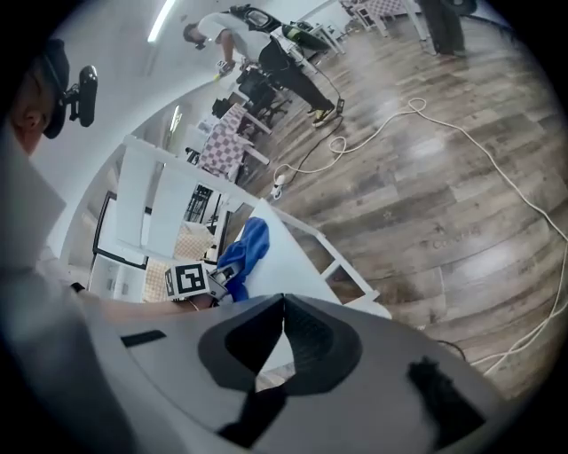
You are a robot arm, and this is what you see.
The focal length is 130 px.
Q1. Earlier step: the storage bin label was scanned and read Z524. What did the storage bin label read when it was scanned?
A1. The storage bin label read Z524.

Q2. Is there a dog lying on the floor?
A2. No, there isn't.

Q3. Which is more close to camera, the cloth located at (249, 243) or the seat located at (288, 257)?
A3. The seat.

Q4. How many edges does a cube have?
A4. Twelve edges.

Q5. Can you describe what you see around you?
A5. I'm looking into a bright indoor room with a wood-look floor, where a long pale cable is lying loosely across the boards. Close to my dark gripper there is white furniture with a blue cloth on it, and a person wearing a cap is at the left edge. Farther back, another person stands near tables with checkered covers.

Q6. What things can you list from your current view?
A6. I can see two people, a blue cloth, white furniture, a black-and-white square marker, checkered table covers, a pale cable and a wood-look floor.

